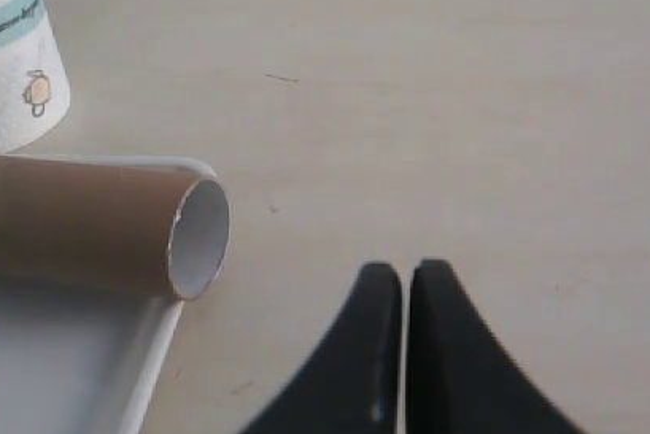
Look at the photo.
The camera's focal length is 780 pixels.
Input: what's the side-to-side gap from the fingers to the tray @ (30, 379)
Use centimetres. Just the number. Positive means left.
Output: 14.6
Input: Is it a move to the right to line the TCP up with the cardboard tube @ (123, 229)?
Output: No.
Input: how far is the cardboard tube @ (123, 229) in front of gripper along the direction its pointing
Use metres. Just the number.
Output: 0.163
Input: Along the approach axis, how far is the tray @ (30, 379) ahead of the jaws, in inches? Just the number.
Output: 6.0
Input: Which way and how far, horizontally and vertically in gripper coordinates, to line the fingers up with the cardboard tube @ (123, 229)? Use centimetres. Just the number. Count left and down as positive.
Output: [10.7, 7.4]
